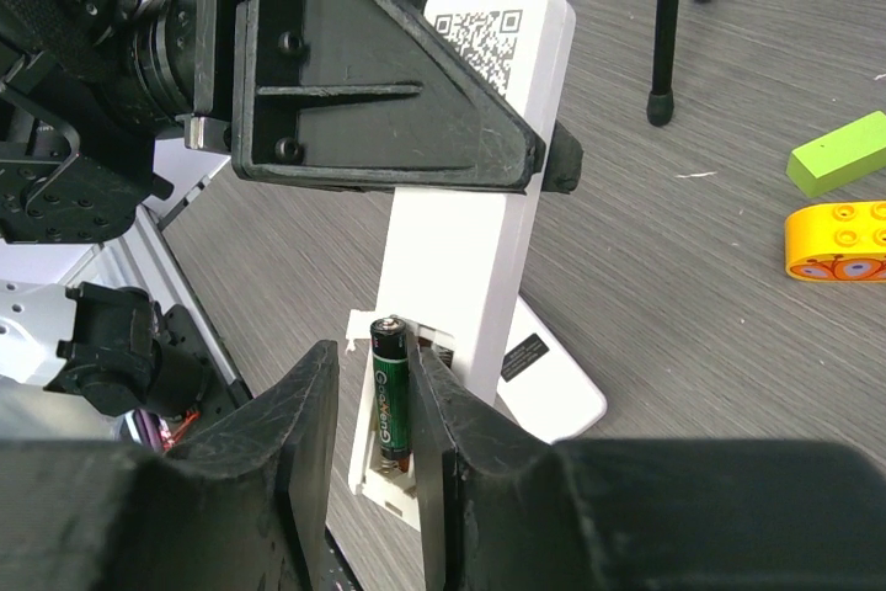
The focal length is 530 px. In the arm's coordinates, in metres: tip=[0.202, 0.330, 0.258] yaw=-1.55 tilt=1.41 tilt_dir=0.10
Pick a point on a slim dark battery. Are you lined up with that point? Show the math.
Slim dark battery: at (389, 326)
Going straight down, the gripper lands at: (372, 357)
Gap right in the image: about 0.006 m
Gap up in the image: about 0.008 m
Image right, in the arm's axes = (cos(yaw), sin(yaw)) = (cos(-1.55), sin(-1.55)) = (0.021, -1.000)
Image up, in the arm's axes = (-sin(yaw), cos(yaw)) = (1.000, 0.021)
Move = gap right * image right + gap up * image up = 0.006 * (0.021, -1.000) + 0.008 * (1.000, 0.021) = (0.008, -0.006) m
Target = tip + move = (0.202, 0.330) + (0.008, -0.006) = (0.210, 0.324) m
Distance to move = sqrt(0.008^2 + (-0.006)^2) = 0.010 m
Lined up (within 0.02 m)? 0.010 < 0.02, so yes
